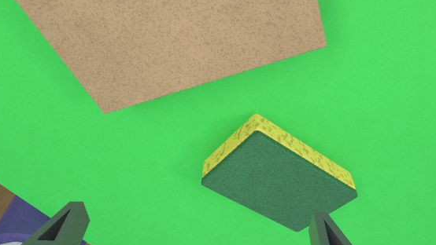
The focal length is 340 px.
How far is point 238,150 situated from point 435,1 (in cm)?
14.3

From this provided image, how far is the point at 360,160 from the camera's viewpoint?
262 millimetres

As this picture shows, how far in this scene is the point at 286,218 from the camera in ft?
0.907

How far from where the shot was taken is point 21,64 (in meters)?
0.224

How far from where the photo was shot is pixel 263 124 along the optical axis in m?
0.231

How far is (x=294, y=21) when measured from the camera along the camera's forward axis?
0.168m

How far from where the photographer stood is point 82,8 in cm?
17.1

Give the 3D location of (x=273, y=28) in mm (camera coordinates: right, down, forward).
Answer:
(28, -48, 171)

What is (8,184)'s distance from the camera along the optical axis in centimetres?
30.6

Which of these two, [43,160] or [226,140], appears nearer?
[226,140]

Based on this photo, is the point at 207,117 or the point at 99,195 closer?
the point at 207,117

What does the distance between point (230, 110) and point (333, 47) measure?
79mm

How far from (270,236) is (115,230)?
15.6cm

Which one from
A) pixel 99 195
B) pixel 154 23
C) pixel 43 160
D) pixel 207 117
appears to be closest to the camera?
pixel 154 23

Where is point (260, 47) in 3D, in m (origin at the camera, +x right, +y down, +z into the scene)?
(0.023, -0.040, 0.178)

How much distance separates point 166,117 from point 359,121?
5.41 inches

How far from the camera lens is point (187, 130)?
252mm
